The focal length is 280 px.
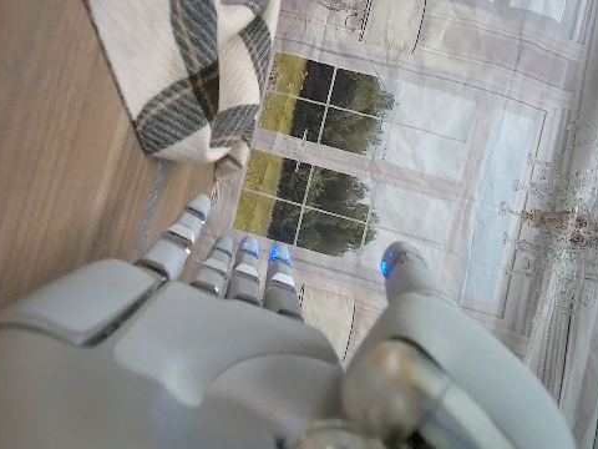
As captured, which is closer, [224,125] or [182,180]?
[224,125]

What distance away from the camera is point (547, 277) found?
59.2cm

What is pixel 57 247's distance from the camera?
5.76 inches

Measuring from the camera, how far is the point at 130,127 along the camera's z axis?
19.1 centimetres

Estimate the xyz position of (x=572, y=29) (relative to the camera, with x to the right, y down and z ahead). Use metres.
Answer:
(0.546, -0.362, 0.631)

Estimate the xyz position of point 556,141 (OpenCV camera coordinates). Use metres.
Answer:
(0.514, -0.153, 0.620)

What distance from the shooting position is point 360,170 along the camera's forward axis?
56.7 cm

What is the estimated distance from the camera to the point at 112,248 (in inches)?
8.07

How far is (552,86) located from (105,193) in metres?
0.815

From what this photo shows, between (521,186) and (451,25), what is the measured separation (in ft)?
1.077

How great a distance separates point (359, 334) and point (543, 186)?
1.521 feet

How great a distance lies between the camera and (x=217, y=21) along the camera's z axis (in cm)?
21.2

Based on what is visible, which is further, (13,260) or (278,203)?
(278,203)

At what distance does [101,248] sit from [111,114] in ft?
0.291

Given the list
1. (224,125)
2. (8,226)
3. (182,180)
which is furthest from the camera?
(182,180)

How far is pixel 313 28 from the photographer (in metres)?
0.576

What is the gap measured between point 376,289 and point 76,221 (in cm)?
50.7

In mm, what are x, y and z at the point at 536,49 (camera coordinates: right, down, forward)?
(470, -322, 616)

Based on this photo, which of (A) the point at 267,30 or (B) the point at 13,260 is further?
(A) the point at 267,30

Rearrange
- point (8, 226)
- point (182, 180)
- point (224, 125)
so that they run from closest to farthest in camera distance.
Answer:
point (8, 226)
point (224, 125)
point (182, 180)

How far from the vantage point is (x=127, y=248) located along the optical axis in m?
0.230

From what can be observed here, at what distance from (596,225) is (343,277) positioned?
527 millimetres

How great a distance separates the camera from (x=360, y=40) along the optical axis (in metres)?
0.581
